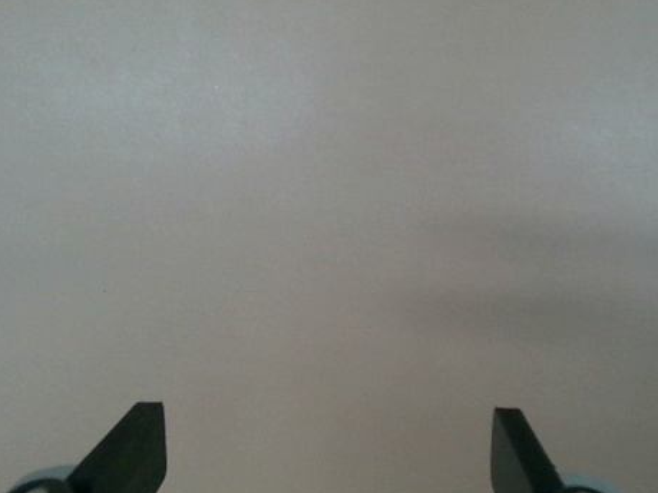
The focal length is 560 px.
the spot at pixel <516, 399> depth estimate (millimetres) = 618
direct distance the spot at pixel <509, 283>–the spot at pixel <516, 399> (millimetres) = 134
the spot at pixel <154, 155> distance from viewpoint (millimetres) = 605
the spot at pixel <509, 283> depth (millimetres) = 601
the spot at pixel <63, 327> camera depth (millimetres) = 637
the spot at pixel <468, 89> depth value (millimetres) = 576
